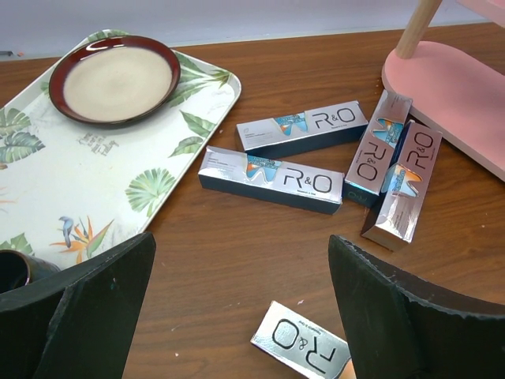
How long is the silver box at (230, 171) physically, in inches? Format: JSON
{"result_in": 7.2}
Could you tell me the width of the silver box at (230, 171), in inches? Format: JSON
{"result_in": 2.1}
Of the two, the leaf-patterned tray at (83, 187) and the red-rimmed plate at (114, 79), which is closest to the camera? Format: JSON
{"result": "leaf-patterned tray"}
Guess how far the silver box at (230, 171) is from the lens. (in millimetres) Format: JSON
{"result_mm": 397}
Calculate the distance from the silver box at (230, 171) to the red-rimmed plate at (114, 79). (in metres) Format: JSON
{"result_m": 0.274}
